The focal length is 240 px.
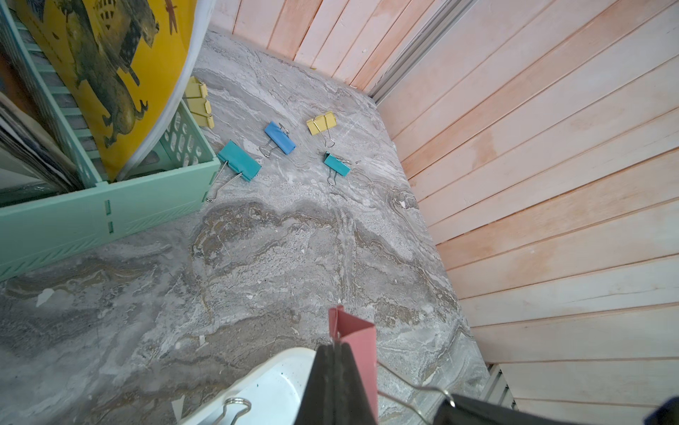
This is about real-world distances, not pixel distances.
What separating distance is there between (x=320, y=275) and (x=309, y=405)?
282 mm

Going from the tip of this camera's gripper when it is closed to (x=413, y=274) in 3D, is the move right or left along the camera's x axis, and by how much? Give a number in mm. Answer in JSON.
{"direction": "right", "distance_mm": 163}

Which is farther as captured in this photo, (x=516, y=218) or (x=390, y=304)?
(x=516, y=218)

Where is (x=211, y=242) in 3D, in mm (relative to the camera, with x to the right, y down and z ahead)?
(-138, 26, 268)

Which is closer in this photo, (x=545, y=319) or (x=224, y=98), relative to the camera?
(x=224, y=98)

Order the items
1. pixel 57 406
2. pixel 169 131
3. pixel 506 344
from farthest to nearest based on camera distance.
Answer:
pixel 506 344 > pixel 169 131 > pixel 57 406

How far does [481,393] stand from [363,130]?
1.887 feet

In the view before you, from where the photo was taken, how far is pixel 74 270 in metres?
0.19

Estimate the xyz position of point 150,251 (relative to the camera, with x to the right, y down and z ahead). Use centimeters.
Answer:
(-17.7, 3.1, 23.0)

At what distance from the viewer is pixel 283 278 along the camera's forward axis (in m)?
0.30

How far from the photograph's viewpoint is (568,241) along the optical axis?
44.9cm

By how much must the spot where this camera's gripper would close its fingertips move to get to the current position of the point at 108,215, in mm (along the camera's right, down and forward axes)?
(-168, -52, 81)

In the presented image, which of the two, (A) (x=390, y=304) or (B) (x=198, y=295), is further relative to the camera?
(A) (x=390, y=304)

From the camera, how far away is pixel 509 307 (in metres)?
0.53

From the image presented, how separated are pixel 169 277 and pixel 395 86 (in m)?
0.68

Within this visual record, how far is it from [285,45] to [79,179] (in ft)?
1.50

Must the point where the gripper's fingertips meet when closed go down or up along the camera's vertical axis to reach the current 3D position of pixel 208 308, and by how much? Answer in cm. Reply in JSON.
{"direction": "down", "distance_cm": 3.6}

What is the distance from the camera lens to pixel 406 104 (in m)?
0.66

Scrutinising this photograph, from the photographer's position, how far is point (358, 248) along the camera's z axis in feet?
1.35

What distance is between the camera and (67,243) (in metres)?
0.18

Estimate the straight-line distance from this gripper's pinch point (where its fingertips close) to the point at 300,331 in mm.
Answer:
217

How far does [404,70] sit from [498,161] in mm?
326

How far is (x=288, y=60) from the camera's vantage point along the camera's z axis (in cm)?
49.8

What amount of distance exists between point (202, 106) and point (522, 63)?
59.1 cm

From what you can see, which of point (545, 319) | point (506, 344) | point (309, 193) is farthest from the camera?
point (506, 344)

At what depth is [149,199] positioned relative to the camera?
0.634 ft

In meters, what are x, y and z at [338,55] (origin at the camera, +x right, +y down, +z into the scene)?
(0.012, -0.364, 0.572)
